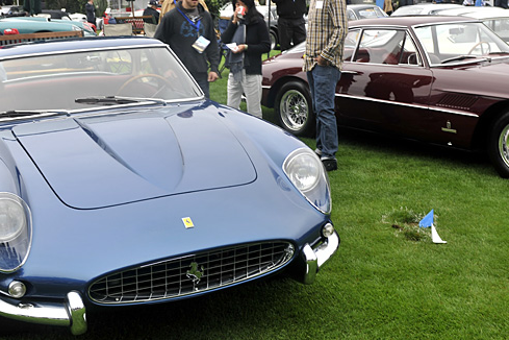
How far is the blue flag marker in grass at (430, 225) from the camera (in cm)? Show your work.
Edge pixels: (429, 210), (442, 243)
True span ≈ 25.7 cm
Span in the image = √((442 − 429)² + (243 − 210)²) = 35 px
Focal length ≈ 630 px
Distance = focal length × true span / span in the image = 630 × 25.7 / 35 = 462.6 cm
